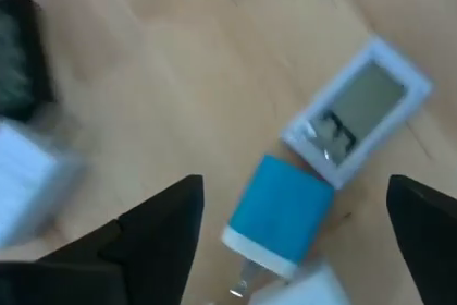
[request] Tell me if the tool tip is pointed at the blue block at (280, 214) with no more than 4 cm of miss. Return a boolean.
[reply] true
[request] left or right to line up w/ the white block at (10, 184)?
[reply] left
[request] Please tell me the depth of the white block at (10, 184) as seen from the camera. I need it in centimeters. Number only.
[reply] 15.1
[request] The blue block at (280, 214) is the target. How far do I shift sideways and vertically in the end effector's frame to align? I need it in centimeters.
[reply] left: 0.5, down: 2.1
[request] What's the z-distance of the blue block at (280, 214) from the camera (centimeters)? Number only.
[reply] 13.4
